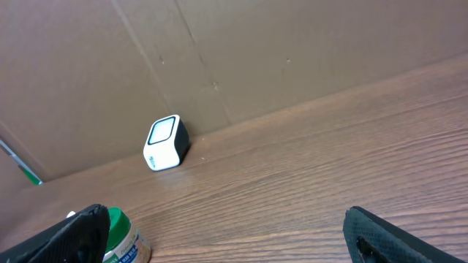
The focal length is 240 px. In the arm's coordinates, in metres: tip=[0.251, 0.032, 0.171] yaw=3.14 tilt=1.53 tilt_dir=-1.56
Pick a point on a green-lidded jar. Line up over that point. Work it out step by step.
Green-lidded jar: at (129, 248)
Going straight down, the gripper lands: below the picture
Gap right in the picture: about -0.204 m
Gap up in the picture: about 0.139 m
Picture right, in the arm's axes = (cos(yaw), sin(yaw)) = (cos(3.14), sin(3.14)) = (-1.000, 0.002)
Picture up, in the arm's axes = (-sin(yaw), cos(yaw)) = (-0.002, -1.000)
Move = gap right * picture right + gap up * picture up = -0.204 * (-1.000, 0.002) + 0.139 * (-0.002, -1.000) = (0.204, -0.139) m
Goal = tip + move = (0.251, 0.032) + (0.204, -0.139) = (0.455, -0.107) m
Length of the move = sqrt(0.204^2 + (-0.139)^2) = 0.247 m
Lined up before moving (within 0.02 m)? 0.247 >= 0.02, so no
